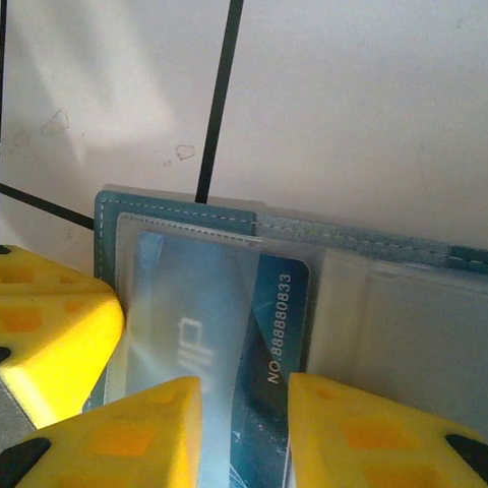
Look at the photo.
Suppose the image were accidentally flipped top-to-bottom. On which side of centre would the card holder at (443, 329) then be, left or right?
right
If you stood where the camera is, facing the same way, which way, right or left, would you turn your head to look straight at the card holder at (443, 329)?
right
